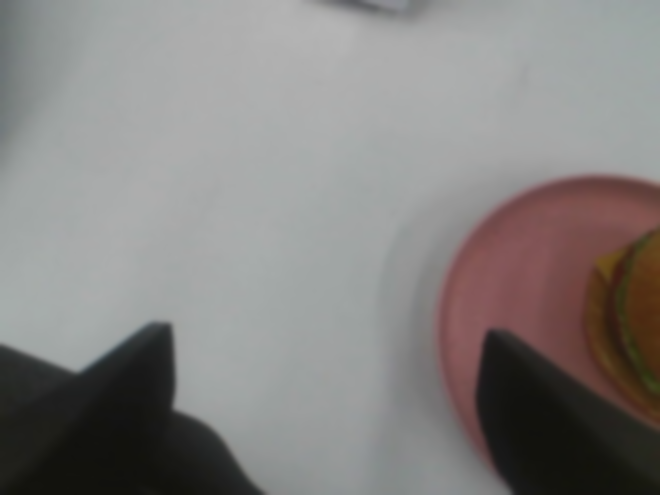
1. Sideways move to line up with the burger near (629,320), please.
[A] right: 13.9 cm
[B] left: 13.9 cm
A
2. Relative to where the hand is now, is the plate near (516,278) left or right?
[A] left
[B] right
B
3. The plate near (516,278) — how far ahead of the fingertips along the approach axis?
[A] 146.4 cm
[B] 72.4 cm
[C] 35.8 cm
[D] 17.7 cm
D
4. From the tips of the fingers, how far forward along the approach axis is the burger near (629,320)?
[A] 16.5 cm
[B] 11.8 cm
B
